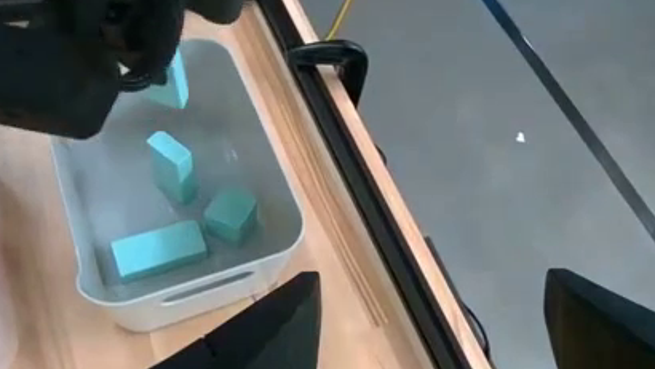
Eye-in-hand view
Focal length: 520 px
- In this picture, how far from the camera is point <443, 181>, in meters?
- 1.591 m or so.
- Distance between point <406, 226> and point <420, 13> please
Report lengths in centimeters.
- Looks like 175.1 cm.
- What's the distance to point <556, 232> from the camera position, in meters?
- Depth: 1.557 m.
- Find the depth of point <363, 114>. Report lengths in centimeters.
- Looks like 168.7 cm.
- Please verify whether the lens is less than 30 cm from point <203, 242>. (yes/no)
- No
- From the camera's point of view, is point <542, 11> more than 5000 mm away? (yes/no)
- No
